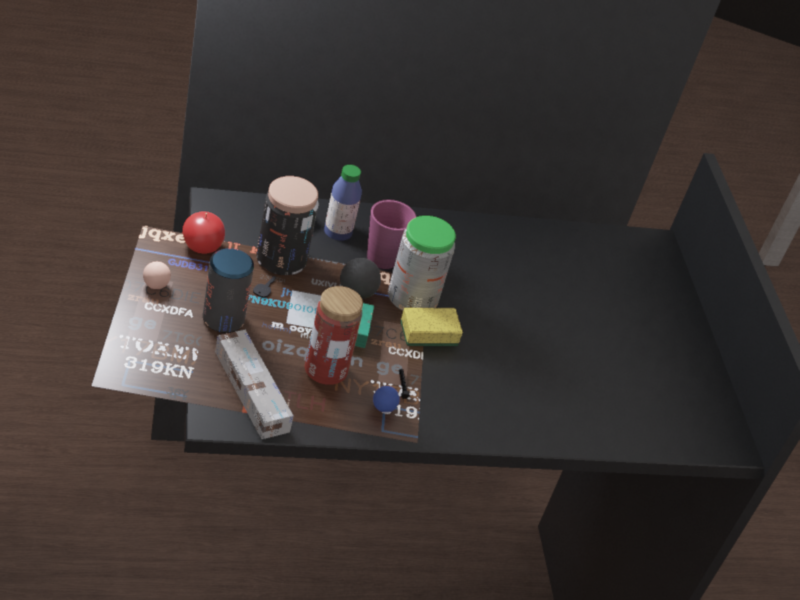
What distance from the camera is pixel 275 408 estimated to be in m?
1.864

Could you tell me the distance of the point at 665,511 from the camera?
7.780 ft

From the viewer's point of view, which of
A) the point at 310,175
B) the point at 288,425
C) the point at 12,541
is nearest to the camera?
the point at 288,425

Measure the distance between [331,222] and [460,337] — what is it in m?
0.311

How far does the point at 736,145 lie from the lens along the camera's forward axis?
4436 mm

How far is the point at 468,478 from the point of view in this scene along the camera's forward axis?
3124mm

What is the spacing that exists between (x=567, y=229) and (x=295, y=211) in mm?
574

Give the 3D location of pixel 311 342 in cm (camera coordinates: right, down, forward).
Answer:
(-13.1, 6.3, 193.2)

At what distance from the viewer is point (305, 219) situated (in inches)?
80.60

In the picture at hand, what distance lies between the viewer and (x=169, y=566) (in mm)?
2780

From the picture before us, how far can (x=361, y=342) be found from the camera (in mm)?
2033

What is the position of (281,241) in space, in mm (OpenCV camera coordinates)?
(-188, -93, 2069)

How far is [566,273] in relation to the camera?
227.4cm

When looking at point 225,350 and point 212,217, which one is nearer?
point 225,350

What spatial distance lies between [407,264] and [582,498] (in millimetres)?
953

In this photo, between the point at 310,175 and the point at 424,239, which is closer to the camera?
the point at 424,239

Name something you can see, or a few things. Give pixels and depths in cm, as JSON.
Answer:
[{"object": "jar", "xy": [334, 335], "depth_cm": 189.1}]

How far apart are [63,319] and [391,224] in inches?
52.72
